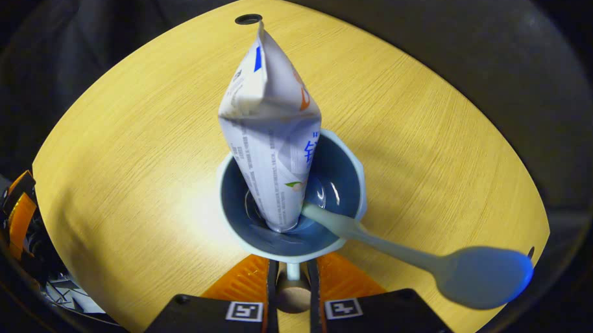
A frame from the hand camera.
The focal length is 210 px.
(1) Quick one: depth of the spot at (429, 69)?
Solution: about 26.7 centimeters
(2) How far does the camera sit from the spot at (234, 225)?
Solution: about 9.3 centimeters
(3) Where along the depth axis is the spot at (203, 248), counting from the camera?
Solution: about 16.5 centimeters
